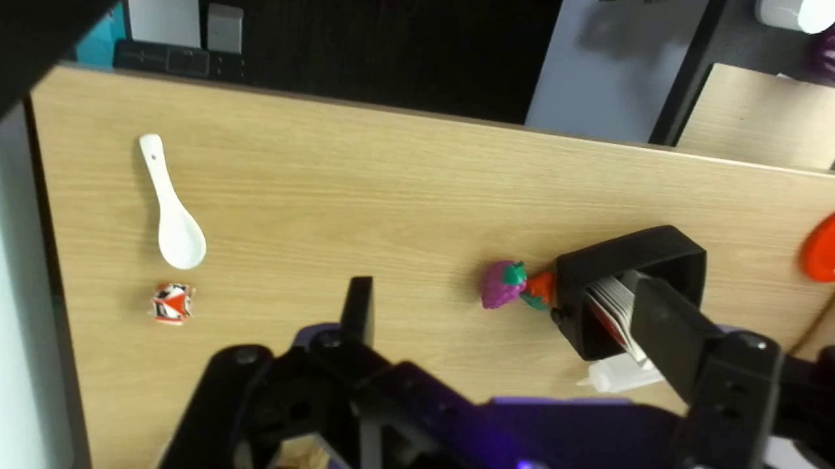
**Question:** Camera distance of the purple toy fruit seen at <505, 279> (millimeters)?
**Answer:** approx. 581 millimeters

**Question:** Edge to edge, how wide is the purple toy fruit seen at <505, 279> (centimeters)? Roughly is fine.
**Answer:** approx. 6 centimeters

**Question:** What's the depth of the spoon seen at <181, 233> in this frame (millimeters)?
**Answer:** approx. 496 millimeters

